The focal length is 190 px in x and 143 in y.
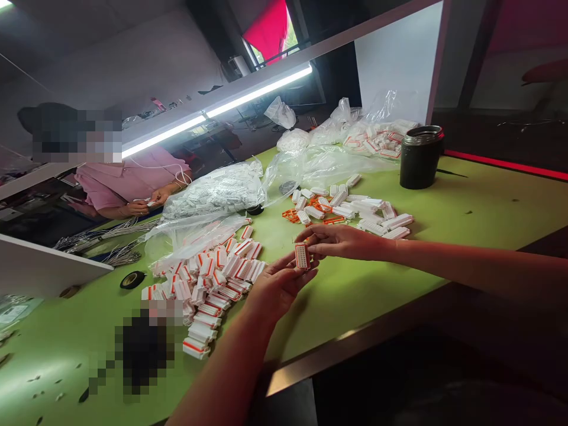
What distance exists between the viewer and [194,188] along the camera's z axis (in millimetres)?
606

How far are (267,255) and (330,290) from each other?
167mm

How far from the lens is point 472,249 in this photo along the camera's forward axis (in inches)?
8.46

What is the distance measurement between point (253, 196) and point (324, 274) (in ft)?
1.100

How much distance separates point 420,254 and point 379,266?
0.108 m

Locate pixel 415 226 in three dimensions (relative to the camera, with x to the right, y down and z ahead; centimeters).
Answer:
(25.1, 3.5, 36.4)

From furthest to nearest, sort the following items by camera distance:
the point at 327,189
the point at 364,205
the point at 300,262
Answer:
the point at 327,189
the point at 364,205
the point at 300,262

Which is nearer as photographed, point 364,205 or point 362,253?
point 362,253

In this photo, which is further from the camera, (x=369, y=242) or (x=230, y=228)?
(x=230, y=228)

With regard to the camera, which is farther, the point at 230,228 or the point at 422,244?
the point at 230,228

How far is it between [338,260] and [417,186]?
280 mm

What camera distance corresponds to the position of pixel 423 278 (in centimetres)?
29.4

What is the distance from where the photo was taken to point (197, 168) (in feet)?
11.592

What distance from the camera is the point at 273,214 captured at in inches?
21.06

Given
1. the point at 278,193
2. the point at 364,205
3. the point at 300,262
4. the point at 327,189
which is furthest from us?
the point at 278,193

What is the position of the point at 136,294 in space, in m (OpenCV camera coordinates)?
(-0.382, 0.281, 0.508)

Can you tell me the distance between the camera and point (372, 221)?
385 millimetres

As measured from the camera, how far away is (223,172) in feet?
2.016

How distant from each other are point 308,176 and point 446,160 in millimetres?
342

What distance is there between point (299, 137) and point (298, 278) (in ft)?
2.303

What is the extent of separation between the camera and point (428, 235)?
0.341 meters

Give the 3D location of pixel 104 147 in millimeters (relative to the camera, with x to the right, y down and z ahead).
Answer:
(-623, -301, 676)

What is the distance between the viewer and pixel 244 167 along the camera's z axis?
68.2 centimetres
